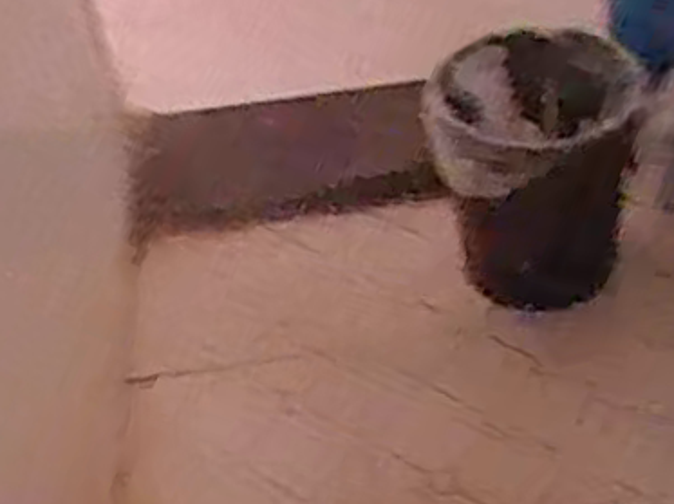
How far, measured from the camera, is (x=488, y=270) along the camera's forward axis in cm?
129.4

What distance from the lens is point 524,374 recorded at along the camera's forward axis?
50.01 inches

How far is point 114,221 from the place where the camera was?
1568 millimetres

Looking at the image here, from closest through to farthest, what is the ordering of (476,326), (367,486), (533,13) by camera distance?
(367,486) < (476,326) < (533,13)

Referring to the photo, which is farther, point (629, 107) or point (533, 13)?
point (533, 13)

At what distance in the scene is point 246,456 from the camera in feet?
4.064

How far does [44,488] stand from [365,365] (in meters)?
0.363

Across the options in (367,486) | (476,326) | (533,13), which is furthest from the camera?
(533,13)

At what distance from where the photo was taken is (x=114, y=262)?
1.467 m

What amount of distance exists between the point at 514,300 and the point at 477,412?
0.152 m

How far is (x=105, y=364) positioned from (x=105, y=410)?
68 millimetres

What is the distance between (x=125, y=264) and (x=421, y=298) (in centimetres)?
37.4

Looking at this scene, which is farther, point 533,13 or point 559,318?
point 533,13

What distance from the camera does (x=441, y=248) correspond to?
4.673ft

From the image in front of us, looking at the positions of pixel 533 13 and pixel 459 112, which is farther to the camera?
pixel 533 13

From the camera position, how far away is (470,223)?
126.0 centimetres

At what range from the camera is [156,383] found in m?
1.327

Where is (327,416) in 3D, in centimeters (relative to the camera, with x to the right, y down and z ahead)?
(-1.0, 17.7, 126.2)

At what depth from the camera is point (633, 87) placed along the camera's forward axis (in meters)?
1.275

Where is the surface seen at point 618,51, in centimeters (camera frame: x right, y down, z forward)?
(31.2, -22.2, 128.6)

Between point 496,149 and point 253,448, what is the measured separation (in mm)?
406

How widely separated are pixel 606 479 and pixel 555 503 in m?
0.058

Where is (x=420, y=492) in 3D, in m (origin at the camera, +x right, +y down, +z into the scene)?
(0.085, 0.246, 1.188)
